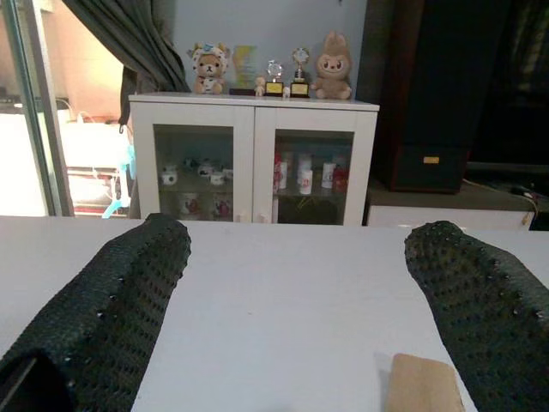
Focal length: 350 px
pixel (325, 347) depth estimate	0.320 metres.
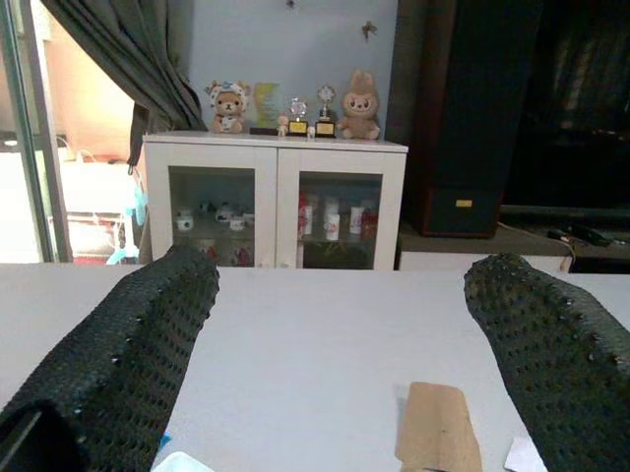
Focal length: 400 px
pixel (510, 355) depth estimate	0.087 metres.
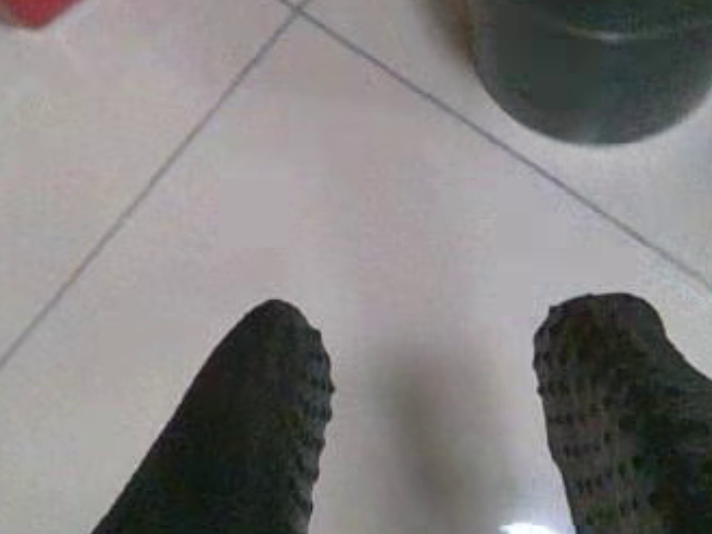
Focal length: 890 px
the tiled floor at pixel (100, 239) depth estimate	0.701 metres.
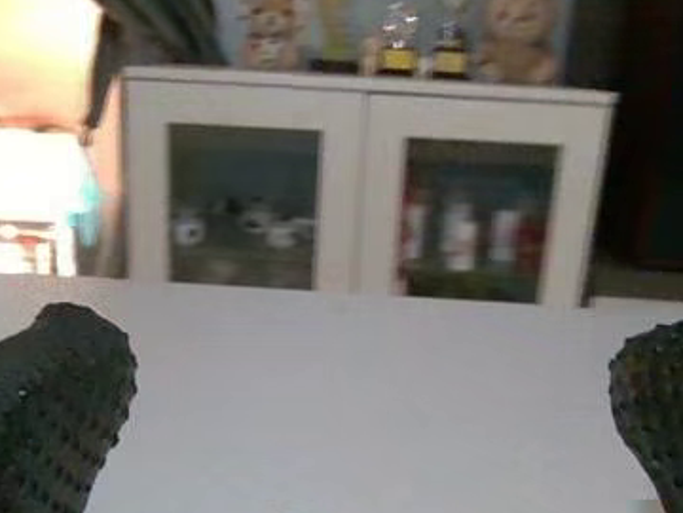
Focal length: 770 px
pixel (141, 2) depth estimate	1.282 metres.
